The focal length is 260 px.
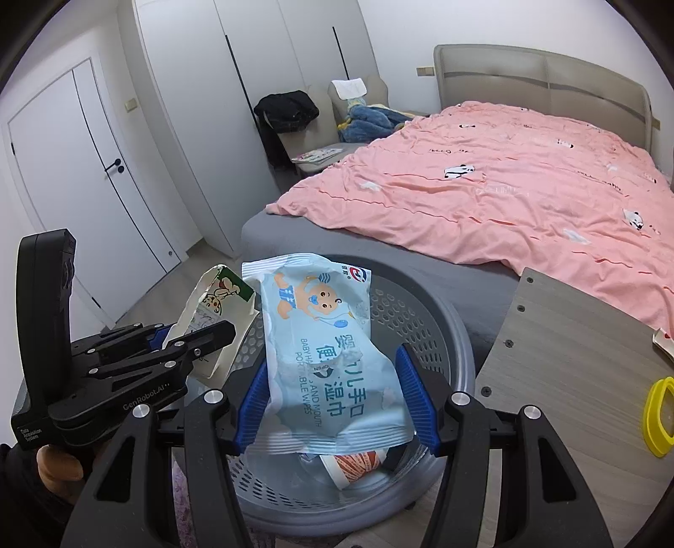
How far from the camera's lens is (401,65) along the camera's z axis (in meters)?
1.758

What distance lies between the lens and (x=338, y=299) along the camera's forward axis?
0.121 meters

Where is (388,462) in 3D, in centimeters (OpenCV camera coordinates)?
(7.0, 24.8, 29.1)

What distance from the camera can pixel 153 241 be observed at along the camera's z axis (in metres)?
1.613

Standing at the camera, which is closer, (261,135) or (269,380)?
(269,380)

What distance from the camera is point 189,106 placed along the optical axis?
3.340ft

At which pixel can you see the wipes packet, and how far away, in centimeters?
(333, 354), 10.1 centimeters

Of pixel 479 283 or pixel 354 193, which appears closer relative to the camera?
pixel 479 283

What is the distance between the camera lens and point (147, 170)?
1.375 meters

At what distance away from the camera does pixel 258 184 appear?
5.097 ft

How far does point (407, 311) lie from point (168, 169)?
6.510 feet

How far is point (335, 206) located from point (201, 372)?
58.7 cm

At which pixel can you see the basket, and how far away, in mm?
(438, 312), 195 mm

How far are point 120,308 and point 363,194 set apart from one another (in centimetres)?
203.7

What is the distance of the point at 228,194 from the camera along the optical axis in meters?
1.438

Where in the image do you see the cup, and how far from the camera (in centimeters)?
[358, 464], 28.0 centimeters

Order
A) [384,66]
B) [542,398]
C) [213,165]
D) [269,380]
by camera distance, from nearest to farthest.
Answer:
[269,380] < [542,398] < [213,165] < [384,66]

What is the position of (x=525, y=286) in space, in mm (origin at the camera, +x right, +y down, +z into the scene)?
(188, 4, 210)

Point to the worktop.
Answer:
[565,350]

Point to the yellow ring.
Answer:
(655, 415)

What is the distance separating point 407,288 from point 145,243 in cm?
204.9

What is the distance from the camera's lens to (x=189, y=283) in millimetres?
1579
